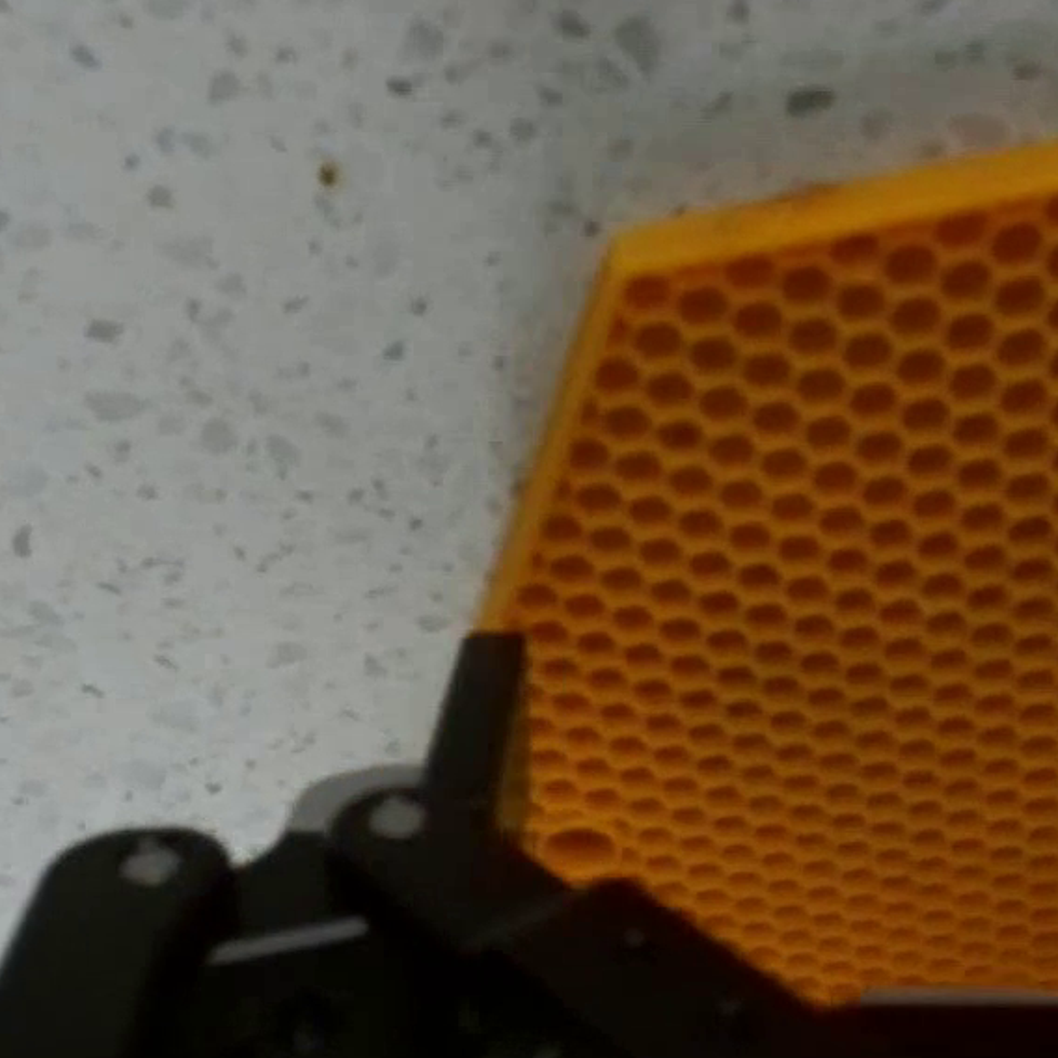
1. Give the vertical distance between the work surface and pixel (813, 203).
roughly 0.00 m
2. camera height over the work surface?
roughly 0.13 m
